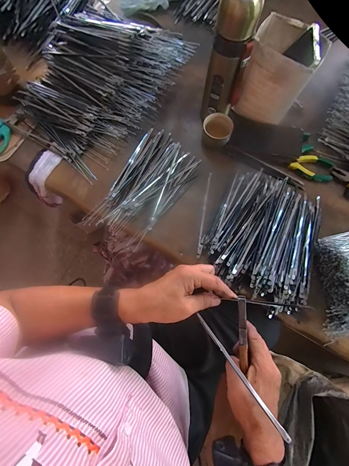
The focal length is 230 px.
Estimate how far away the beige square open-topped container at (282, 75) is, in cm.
45.5
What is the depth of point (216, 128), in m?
0.480
